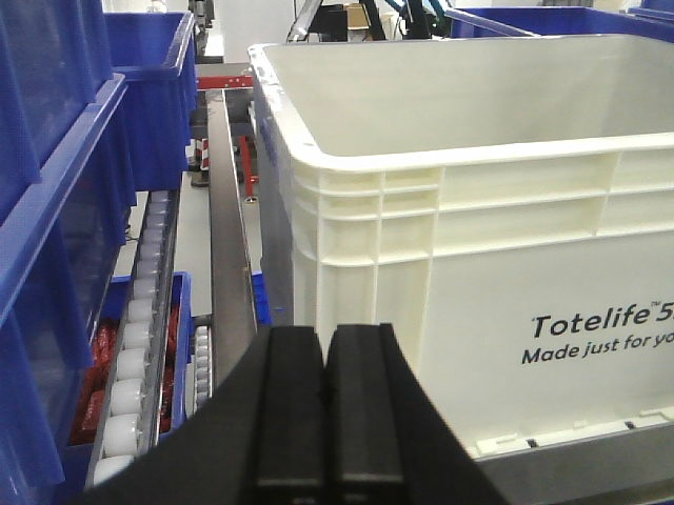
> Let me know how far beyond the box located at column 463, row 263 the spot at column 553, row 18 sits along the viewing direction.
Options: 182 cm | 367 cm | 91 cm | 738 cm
91 cm
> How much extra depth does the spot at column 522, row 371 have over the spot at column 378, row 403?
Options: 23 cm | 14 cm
23 cm
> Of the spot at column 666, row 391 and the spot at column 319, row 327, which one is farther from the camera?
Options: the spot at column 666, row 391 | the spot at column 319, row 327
the spot at column 666, row 391
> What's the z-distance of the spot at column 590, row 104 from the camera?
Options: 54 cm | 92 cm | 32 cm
54 cm
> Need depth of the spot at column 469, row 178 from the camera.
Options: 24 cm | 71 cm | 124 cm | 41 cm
24 cm
